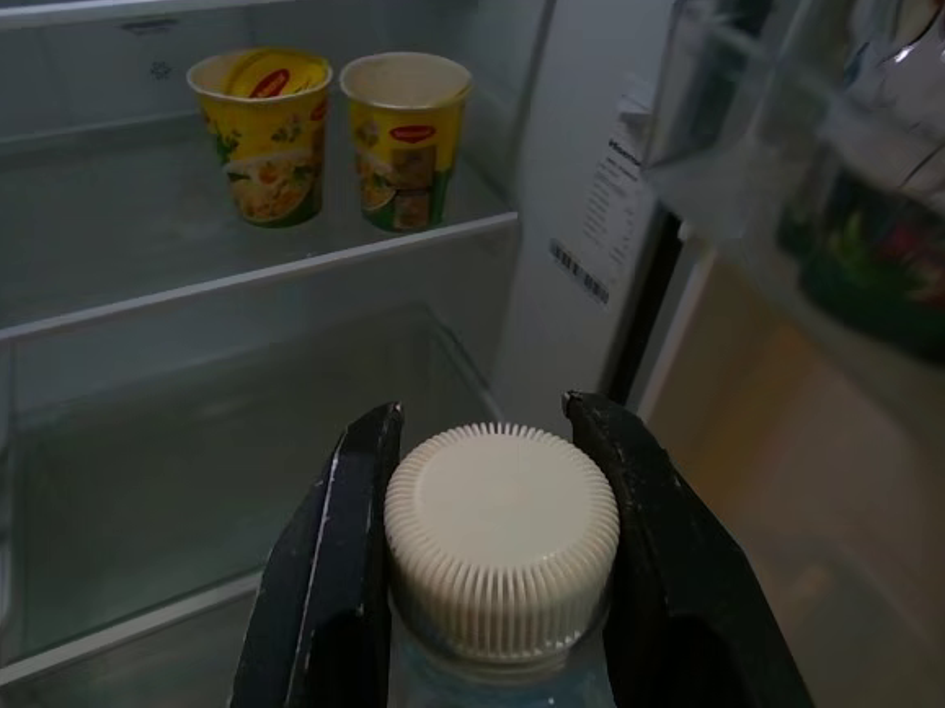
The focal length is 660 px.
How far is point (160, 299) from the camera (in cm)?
41.3
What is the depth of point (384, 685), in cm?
7.1
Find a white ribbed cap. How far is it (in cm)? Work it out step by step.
Pixel: (500, 511)
Edges: (501, 424), (501, 661)
Apparent span = 661 - 424 = 237 px
Real span: about 3.0 cm
Distance = focal length * real span / apparent span = 660 * 3.0 / 237 = 8.4 cm
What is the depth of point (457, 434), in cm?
9.0
